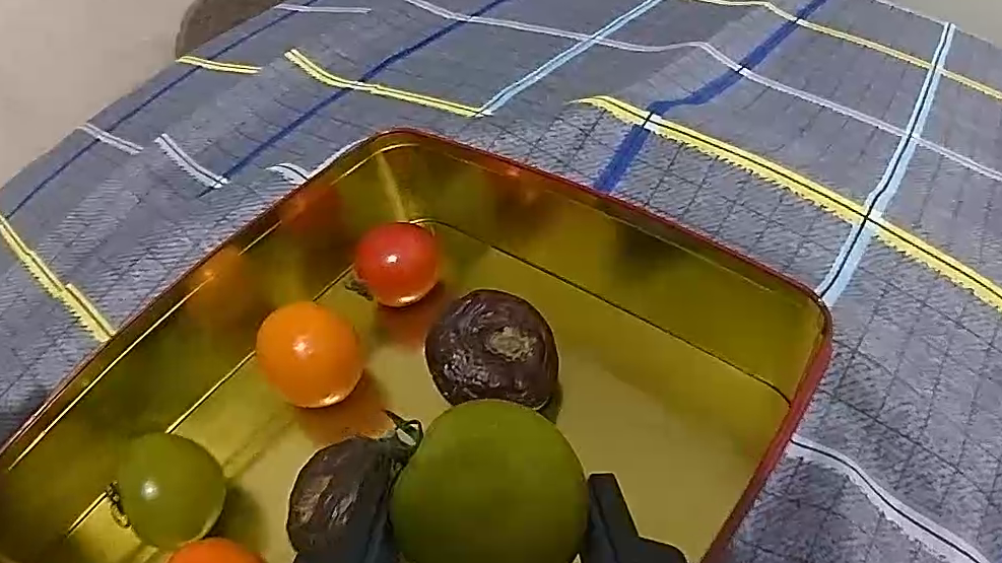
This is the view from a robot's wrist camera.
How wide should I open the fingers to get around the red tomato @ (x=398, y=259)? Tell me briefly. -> 30mm wide.
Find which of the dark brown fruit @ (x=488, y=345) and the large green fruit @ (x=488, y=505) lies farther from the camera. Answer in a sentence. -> My answer is the dark brown fruit.
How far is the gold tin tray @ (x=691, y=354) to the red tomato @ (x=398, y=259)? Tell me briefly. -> Straight line: 105mm.
